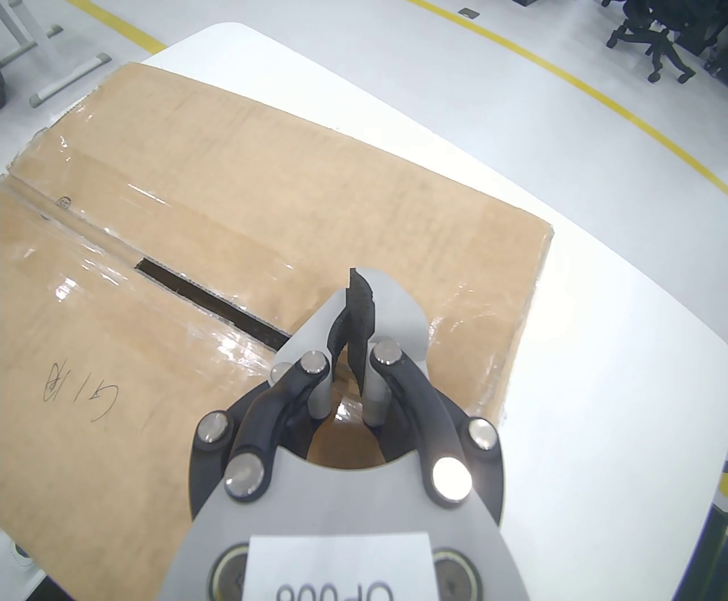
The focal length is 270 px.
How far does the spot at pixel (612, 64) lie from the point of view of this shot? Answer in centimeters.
152 centimeters.
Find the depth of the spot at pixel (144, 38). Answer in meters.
1.39 meters.
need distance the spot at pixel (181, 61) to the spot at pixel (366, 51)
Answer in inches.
55 inches.
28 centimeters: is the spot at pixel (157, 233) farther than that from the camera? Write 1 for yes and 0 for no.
0
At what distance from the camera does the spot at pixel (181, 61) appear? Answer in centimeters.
44 centimeters.
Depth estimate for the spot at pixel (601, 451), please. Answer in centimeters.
25 centimeters.
